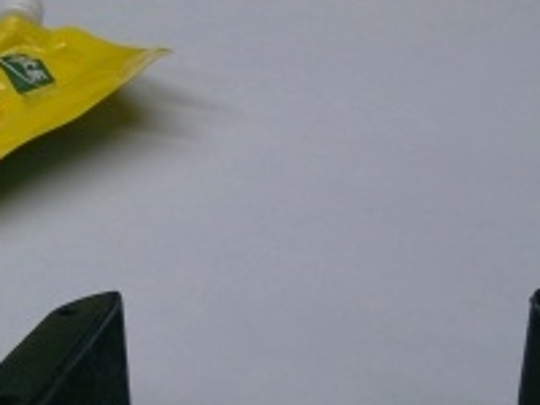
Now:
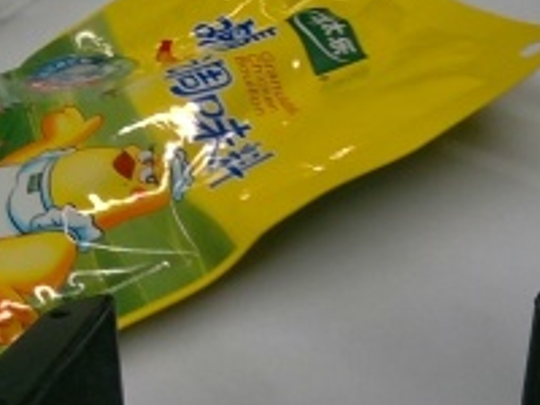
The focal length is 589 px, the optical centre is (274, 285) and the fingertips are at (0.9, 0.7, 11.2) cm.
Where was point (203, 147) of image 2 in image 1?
out of view
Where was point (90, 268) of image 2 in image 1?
out of view
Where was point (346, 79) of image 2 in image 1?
[41, 94]
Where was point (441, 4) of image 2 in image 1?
[102, 45]
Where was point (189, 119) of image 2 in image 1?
out of view
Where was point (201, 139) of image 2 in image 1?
out of view
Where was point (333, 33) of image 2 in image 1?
[29, 67]
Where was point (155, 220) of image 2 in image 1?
out of view
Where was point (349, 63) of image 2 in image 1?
[43, 85]
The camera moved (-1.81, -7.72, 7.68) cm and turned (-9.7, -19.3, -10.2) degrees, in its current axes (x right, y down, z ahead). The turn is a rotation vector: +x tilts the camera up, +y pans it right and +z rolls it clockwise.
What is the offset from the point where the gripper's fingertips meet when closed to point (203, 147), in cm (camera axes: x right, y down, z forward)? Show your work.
In image 1: out of view, so can't triangulate
Depth ≈ 17.9 cm
Right of the camera = (x - centre x) * depth / focal length = (203 - 274) * 17.9 / 589 = -2.2 cm
Down from the camera = (y - centre y) * depth / focal length = (147 - 285) * 17.9 / 589 = -4.2 cm
Offset = (right, down, depth) - fingertips = (-2.2, -4.2, 17.9) - (0.9, 0.7, 11.2) = (-3.1, -4.9, 6.7) cm
Between the fingers? no
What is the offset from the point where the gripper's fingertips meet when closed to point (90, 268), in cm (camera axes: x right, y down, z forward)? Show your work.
In image 1: out of view, so can't triangulate
Depth ≈ 16.2 cm
Right of the camera = (x - centre x) * depth / focal length = (90 - 274) * 16.2 / 589 = -5.1 cm
Down from the camera = (y - centre y) * depth / focal length = (268 - 285) * 16.2 / 589 = -0.5 cm
Offset = (right, down, depth) - fingertips = (-5.1, -0.5, 16.2) - (0.9, 0.7, 11.2) = (-6.0, -1.2, 5.0) cm
Between the fingers? no
